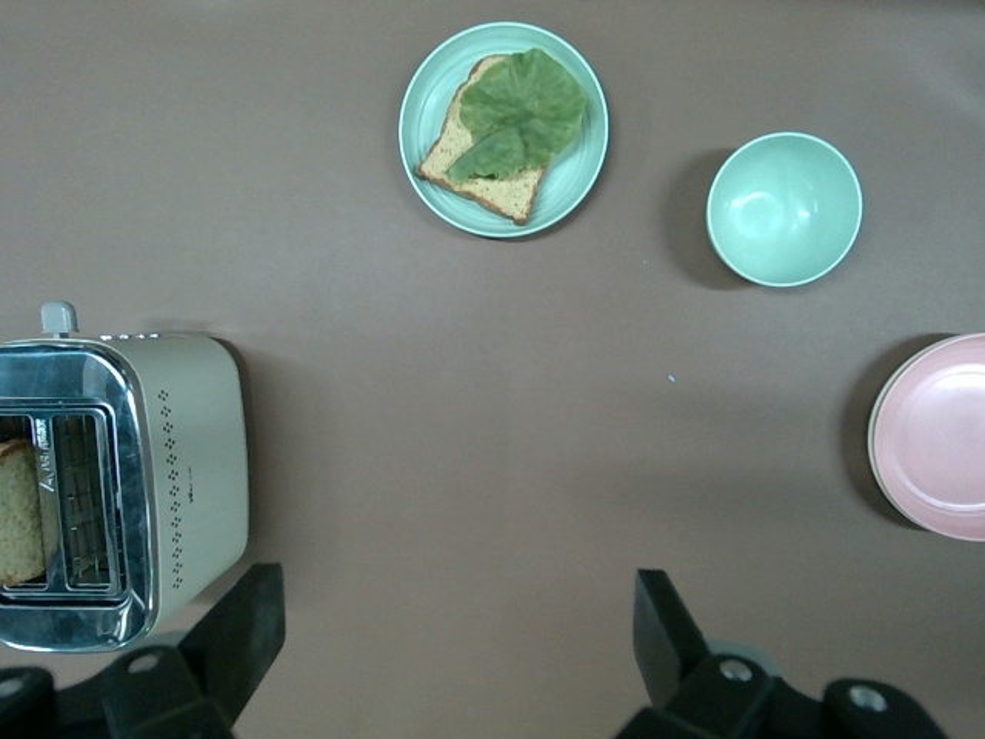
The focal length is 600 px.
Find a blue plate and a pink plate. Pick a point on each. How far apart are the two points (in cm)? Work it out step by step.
Blue plate: at (573, 173), depth ≈ 57.4 cm
Pink plate: at (928, 416), depth ≈ 56.2 cm
Offset across the image ≈ 41.0 cm
Depth offset = 57.4 - 56.2 = 1.2 cm
Straight-line distance = √(offset across the image² + depth offset²) = √(41.0² + 1.2²) = 41.0 cm
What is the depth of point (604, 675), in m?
0.620
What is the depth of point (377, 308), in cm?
60.4
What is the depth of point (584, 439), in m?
0.601
